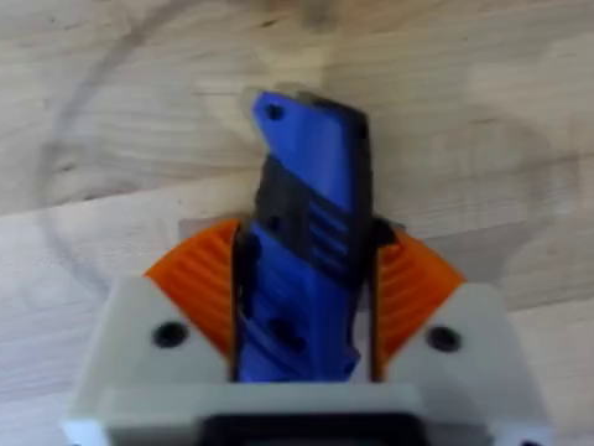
Prompt: The blue-handled screwdriver at (308, 236) is it farther from camera than the spot at (593, 239)?
Response: no

Prompt: Find the real distance, not the image one, between the spot at (542, 160) and the blue-handled screwdriver at (308, 236). I need it in cm. Number only.
Response: 11.2

Prompt: Check whether the distance from the camera to the spot at (542, 160) is below 9 cm.
Response: no

Prompt: The spot at (401, 99) is less than 30 cm from camera, true?
Response: yes

Prompt: How far does the spot at (172, 128) sit from the spot at (401, 99)? I need it in cm. Number only.
Response: 9.8

Prompt: How far away from the viewer does the spot at (530, 262) sit? I need it in cm. Number only.
Response: 21.5

